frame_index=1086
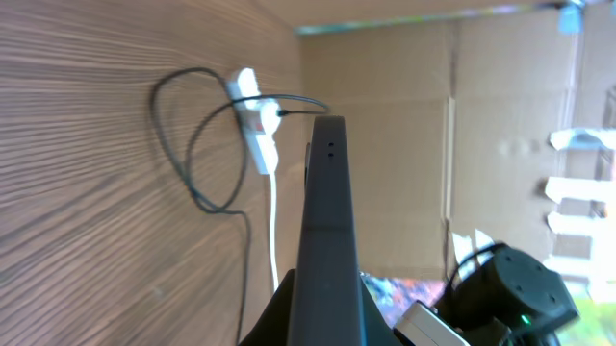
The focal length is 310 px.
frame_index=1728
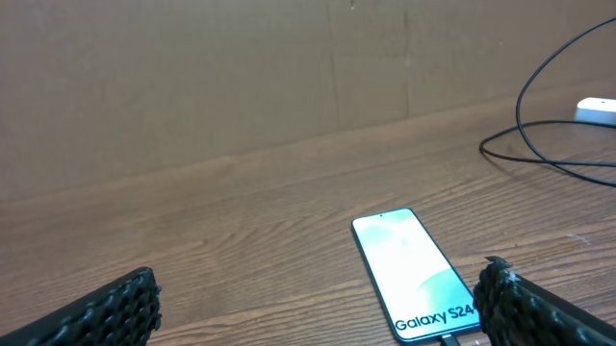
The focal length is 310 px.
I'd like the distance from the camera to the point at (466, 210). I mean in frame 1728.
37.2 cm
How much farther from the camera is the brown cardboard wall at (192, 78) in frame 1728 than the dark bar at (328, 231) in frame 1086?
47.0 cm
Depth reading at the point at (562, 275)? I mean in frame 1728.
27.7 cm
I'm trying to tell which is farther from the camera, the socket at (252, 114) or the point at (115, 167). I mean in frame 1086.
the socket at (252, 114)
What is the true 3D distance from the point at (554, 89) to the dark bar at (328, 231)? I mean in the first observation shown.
102.9 cm
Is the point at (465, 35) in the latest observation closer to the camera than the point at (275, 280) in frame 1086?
yes
